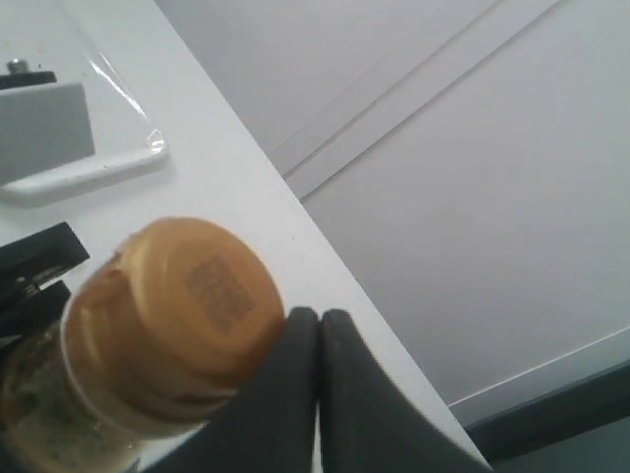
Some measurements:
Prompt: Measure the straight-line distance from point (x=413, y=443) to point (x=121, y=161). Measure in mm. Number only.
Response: 435

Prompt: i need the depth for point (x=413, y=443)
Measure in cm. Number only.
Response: 7.0

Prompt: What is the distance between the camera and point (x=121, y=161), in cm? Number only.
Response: 45.4

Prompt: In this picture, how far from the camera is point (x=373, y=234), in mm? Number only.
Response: 1053

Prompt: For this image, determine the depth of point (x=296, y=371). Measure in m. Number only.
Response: 0.089

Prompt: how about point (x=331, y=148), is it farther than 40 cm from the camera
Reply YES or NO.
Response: YES

